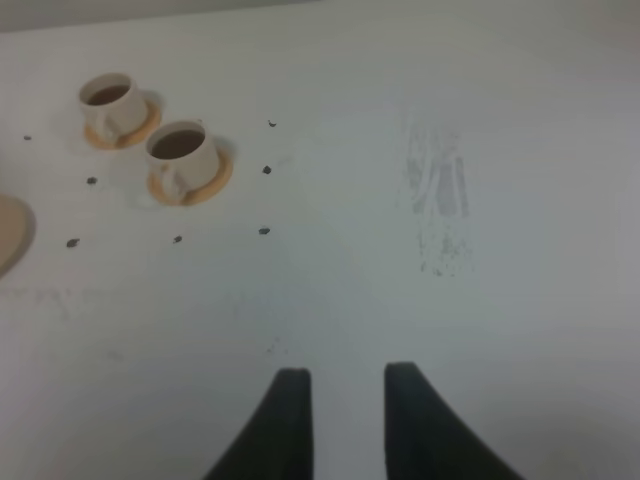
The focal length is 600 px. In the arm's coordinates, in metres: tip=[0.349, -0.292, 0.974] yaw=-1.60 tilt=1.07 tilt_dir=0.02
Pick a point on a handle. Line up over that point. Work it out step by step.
Handle: at (174, 189)
Where the gripper would land: below the image
Error right in the image ~ -0.142 m
Error up in the image ~ 0.296 m
Image right, in the arm's axes = (cos(yaw), sin(yaw)) = (cos(-1.60), sin(-1.60)) = (-0.029, -1.000)
Image up, in the arm's axes = (-sin(yaw), cos(yaw)) = (1.000, -0.029)
Move = error right * image right + error up * image up = -0.142 * (-0.029, -1.000) + 0.296 * (1.000, -0.029) = (0.300, 0.133) m
New position = tip + move = (0.349, -0.292) + (0.300, 0.133) = (0.649, -0.159) m
Length of the move = sqrt(0.300**2 + 0.133**2) = 0.328 m
Lined up to begin with (within 0.02 m)? 0.328 >= 0.02, so no
